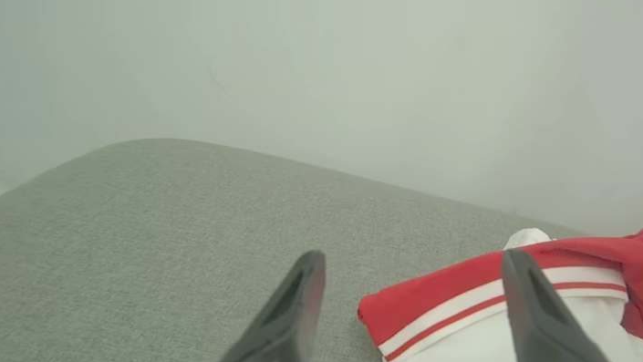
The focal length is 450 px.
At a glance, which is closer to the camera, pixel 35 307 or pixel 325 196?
pixel 35 307

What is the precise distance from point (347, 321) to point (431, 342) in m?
0.065

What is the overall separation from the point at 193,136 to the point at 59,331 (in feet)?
1.625

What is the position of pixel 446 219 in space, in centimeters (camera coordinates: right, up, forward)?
(11.7, -3.5, 40.5)

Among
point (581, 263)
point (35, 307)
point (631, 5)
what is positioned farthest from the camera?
point (631, 5)

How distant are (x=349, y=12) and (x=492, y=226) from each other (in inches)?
13.46

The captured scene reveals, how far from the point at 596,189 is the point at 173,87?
0.624 meters

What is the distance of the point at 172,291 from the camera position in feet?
0.931

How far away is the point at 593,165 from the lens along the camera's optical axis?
0.568m

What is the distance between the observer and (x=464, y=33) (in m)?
0.565

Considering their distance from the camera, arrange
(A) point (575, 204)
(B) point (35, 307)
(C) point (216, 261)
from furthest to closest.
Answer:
(A) point (575, 204) > (C) point (216, 261) > (B) point (35, 307)

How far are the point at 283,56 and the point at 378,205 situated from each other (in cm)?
31.0

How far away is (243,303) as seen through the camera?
276mm

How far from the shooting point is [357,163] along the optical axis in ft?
2.179

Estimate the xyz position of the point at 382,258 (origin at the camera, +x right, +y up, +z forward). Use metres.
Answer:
(0.046, -0.058, 0.328)

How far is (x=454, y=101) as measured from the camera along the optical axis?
596 millimetres

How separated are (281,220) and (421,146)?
1.068ft

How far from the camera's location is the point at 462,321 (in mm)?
212

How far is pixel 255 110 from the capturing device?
681 mm

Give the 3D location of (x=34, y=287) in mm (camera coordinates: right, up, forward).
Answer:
(-168, -64, 284)

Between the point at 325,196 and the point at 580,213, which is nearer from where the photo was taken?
the point at 325,196

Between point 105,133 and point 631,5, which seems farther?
point 105,133

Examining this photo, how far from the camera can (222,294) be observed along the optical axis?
0.283 metres
